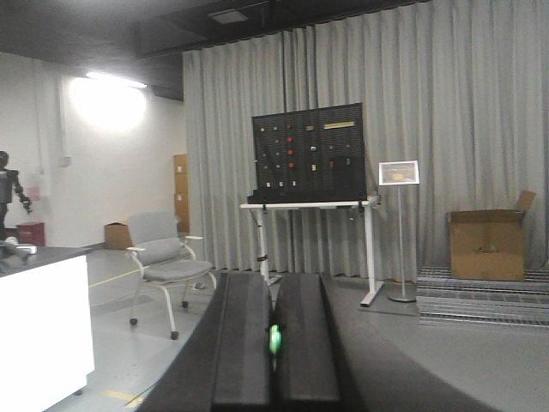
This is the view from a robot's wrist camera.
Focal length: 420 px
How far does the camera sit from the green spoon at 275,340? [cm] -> 8.8 cm
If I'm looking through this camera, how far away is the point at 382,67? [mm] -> 3627 mm
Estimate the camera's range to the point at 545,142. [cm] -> 316.6 cm
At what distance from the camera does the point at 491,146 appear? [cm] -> 336.0 cm
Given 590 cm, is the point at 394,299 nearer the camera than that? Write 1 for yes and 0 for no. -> 1
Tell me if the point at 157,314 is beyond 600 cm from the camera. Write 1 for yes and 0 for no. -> 0
